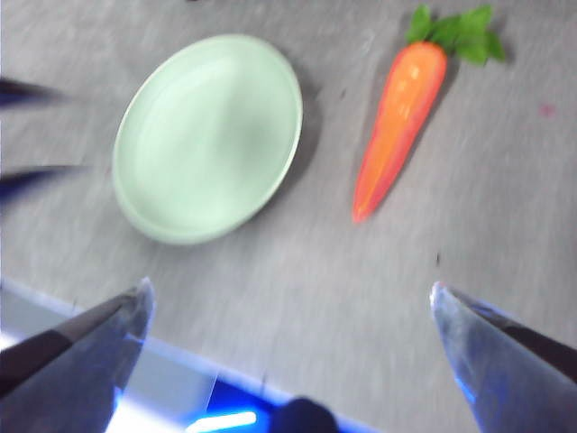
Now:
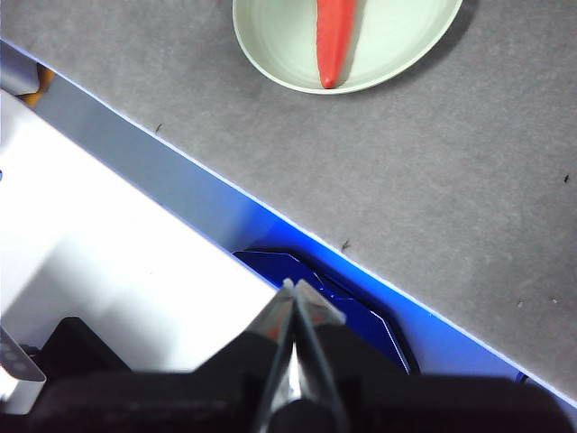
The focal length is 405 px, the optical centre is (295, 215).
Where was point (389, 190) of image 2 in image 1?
[289, 312]
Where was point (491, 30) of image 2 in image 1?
[338, 139]
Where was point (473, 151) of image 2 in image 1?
[352, 254]
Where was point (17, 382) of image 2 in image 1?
out of view
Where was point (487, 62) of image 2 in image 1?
[341, 169]
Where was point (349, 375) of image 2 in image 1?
on the gripper
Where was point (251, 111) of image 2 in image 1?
[154, 265]
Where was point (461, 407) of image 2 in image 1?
on the gripper
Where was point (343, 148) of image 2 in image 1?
[241, 280]
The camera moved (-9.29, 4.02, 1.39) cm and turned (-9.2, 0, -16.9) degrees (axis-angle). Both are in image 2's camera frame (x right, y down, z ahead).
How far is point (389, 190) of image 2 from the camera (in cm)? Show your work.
Match in image 1: (289, 312)
Lens distortion: small
Without the rotation = (289, 312) rotated by (9.2, 0, 16.9) degrees = (271, 240)
Shift in x = 271 - 389 = -118 px
Pixels from centre = 271 - 295 = -24 px
Depth = (focal length × move right - pixels from centre × move ahead) / shift = (405 × (-9.29) - (-24) × 1.39) / (-118) = (-3762.45 - (-33.36)) / (-118) = -3729.09 / (-118) = 31.6 cm
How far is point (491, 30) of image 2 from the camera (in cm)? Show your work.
Match in image 1: (338, 139)
Lens distortion: small
Without the rotation = (338, 139) rotated by (9.2, 0, 16.9) degrees = (371, 87)
Shift in x = 371 - 491 = -120 px
Pixels from centre = 371 - 295 = 76 px
Depth = (focal length × move right - pixels from centre × move ahead) / shift = (405 × (-9.29) - 76 × 1.39) / (-120) = (-3762.45 - 105.64) / (-120) = -3868.09 / (-120) = 32.2 cm
